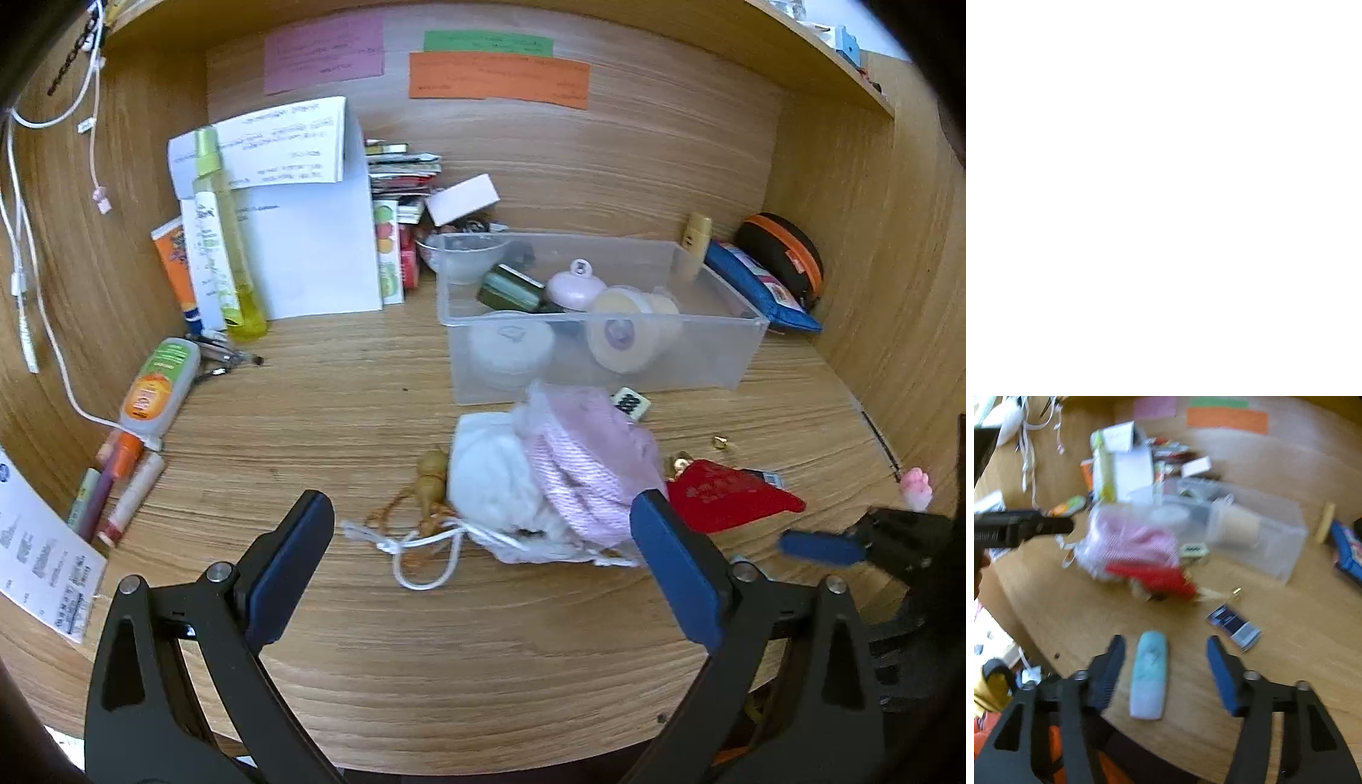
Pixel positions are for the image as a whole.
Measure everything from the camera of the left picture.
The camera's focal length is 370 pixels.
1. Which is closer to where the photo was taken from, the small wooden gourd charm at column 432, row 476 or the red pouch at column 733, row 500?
red pouch
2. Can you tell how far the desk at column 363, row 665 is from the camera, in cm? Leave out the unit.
13.3
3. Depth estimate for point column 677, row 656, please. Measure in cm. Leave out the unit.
13.2
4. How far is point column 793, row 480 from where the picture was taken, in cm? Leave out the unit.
20.9
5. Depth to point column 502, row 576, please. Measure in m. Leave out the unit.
0.173
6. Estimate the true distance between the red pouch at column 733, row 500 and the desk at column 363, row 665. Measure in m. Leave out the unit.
0.192
